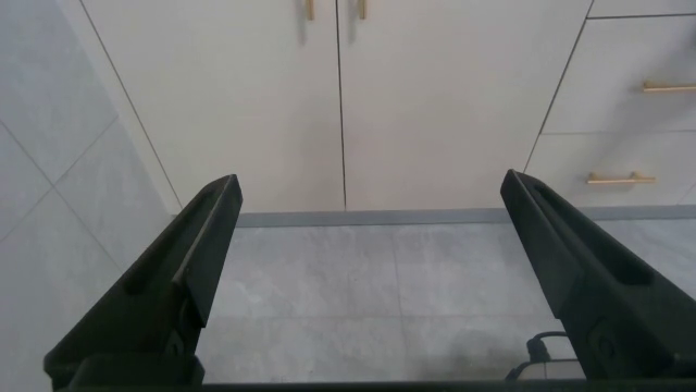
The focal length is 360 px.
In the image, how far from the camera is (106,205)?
66.5 centimetres

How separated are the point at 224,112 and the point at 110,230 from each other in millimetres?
317

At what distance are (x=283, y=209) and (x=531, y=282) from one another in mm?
643

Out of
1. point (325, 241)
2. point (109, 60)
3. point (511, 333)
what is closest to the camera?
point (109, 60)

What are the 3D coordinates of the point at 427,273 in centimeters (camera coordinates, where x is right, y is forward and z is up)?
(20.4, 89.2, -18.2)

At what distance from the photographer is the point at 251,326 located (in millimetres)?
807

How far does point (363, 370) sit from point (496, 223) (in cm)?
55.1

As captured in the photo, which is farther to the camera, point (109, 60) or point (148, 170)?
point (148, 170)

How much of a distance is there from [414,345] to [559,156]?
536mm

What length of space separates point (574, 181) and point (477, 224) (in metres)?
0.261

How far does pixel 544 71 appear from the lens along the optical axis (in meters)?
0.646

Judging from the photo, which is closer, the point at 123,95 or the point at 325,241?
the point at 123,95

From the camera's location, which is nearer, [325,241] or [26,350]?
[26,350]

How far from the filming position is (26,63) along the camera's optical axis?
0.503 metres

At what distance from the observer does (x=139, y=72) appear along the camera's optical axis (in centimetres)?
64.4

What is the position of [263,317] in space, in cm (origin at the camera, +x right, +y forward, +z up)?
(-19.4, 82.2, -27.0)

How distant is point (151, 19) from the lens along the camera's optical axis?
580mm

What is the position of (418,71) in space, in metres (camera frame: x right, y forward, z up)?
(0.131, 0.649, 0.240)

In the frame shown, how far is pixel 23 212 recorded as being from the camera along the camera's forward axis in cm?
49.8

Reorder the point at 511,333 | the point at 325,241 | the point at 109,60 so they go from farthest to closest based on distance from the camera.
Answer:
the point at 325,241 > the point at 511,333 > the point at 109,60

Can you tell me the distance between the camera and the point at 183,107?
695 millimetres

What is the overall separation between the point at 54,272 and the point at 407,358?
659 mm

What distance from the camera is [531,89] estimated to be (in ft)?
2.204
